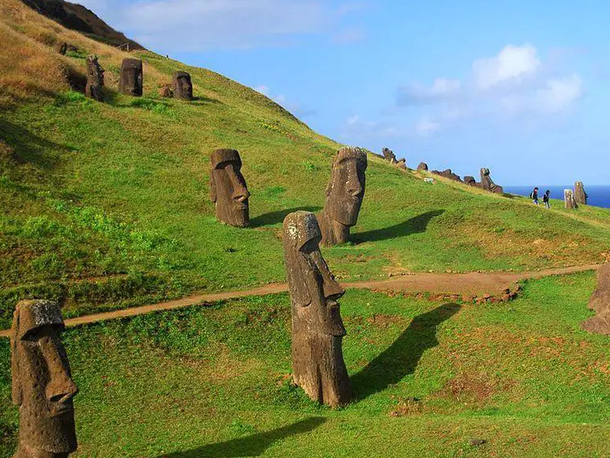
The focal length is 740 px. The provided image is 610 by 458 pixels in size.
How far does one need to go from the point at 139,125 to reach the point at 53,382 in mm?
34627

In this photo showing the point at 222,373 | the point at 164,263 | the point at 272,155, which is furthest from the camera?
the point at 272,155

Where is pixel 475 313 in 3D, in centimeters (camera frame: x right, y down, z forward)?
(538, 268, 2333)

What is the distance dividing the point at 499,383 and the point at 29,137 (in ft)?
96.6

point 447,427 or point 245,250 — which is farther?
point 245,250

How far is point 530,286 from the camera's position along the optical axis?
2633 centimetres

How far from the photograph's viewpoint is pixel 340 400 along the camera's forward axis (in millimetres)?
18676

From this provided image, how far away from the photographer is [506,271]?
28679 millimetres

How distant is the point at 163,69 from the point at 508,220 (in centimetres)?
4355

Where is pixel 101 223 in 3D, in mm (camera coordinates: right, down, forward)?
(-8296, -244, 30208)

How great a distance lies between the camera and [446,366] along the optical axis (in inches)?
804

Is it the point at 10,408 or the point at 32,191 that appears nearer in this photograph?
the point at 10,408

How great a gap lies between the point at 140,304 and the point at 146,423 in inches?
280

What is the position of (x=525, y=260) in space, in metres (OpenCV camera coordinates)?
(9.01, 1.29, 30.30)

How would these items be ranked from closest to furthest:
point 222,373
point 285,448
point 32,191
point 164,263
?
point 285,448, point 222,373, point 164,263, point 32,191

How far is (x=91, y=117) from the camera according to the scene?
4502cm

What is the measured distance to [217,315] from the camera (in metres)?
23.6

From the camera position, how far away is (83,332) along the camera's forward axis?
70.2ft

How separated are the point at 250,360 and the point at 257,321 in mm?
2420

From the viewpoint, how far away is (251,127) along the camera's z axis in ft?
176

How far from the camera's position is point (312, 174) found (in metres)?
43.7

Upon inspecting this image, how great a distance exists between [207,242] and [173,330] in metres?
8.72
